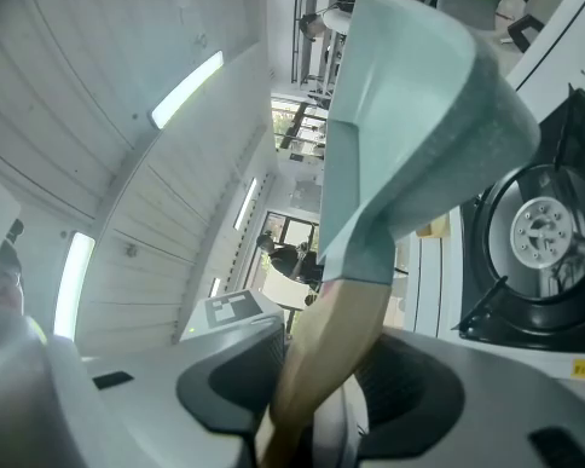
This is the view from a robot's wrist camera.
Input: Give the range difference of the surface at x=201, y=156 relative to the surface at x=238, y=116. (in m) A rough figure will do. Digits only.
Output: -0.5
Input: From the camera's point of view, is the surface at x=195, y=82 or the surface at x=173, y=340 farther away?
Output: surface at x=173, y=340
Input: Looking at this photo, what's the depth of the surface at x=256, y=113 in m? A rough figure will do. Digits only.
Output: 3.5
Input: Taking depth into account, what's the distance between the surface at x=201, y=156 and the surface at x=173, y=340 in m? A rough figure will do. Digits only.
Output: 3.0
